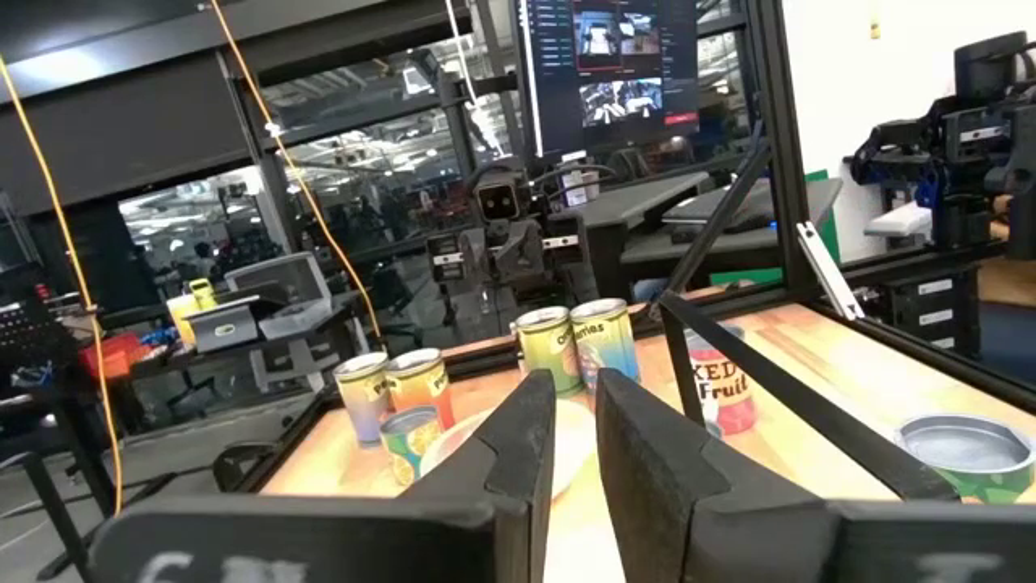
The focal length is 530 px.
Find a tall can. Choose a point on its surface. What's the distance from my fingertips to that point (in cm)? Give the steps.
Where the fingertips would meet: pixel (571, 388), depth ~ 11.0 cm
Tall can: pixel (544, 324), depth ~ 60.5 cm
Forward = object depth - fingertip depth = 60.5 - 11.0 = 49.5 cm
Right of the fingertips ~ 1.5 cm
Down from the fingertips ~ 1.4 cm
Distance = sqrt(forward**2 + right**2 + down**2) = sqrt(49.5**2 + 1.5**2 + 1.4**2) = 49.5 cm
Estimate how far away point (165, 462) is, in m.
3.280
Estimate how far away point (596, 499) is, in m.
0.429
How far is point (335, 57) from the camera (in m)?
3.198
